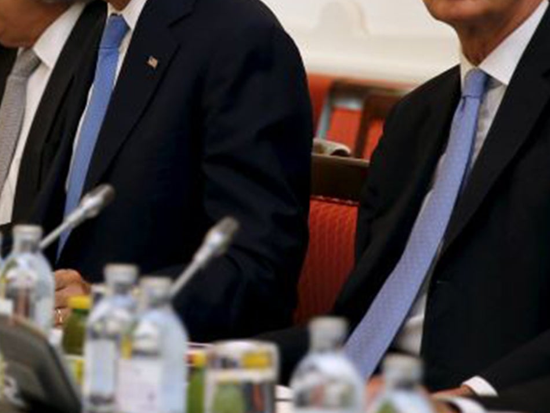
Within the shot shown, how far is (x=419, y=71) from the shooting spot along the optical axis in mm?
5163

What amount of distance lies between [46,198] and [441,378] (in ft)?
2.73

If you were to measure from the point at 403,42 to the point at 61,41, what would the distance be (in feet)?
4.87

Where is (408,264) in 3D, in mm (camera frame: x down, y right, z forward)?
(87, 202, 3058)

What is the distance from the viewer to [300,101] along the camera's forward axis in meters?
3.34

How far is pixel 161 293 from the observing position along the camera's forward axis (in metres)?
1.85

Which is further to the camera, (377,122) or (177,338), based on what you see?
(377,122)

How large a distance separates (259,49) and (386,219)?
40 cm

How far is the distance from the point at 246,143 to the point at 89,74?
1.55 ft

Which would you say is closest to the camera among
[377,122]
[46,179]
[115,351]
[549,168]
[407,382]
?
[407,382]

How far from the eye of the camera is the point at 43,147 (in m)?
3.67

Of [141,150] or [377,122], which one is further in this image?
[377,122]

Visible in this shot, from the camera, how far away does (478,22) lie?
311cm

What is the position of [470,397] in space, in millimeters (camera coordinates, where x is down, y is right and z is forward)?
(219, 225, 2335)

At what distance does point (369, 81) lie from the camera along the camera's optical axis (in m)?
5.15

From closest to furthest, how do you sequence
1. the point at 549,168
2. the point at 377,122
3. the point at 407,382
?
the point at 407,382 < the point at 549,168 < the point at 377,122

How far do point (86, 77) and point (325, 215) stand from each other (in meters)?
0.50

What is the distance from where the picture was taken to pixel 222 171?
10.7 feet

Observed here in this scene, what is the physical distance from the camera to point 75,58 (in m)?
3.83

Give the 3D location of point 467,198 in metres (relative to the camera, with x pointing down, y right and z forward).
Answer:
(-0.01, 0.29, 2.99)

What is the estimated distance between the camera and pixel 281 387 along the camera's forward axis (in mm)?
2706

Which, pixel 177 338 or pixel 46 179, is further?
pixel 46 179

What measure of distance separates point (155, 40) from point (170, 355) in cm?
164
